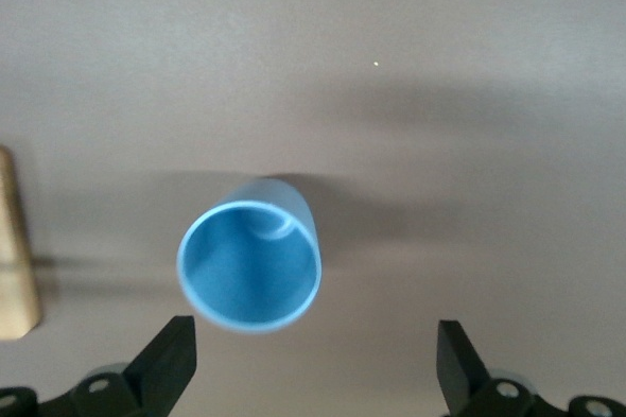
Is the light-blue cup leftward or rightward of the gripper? left
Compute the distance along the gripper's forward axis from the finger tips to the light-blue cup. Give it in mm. 143
